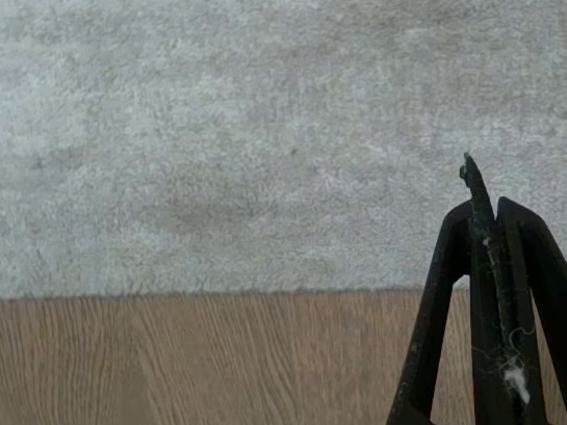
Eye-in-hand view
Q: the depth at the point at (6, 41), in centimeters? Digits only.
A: 52.2
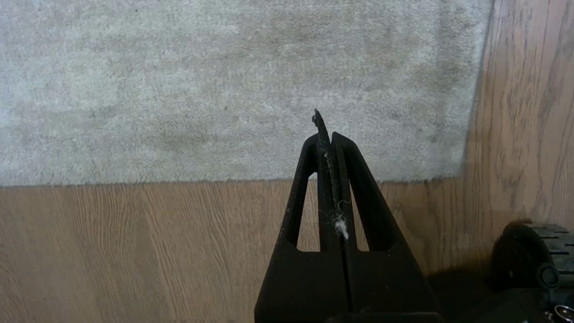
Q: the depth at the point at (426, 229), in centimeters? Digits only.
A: 55.4
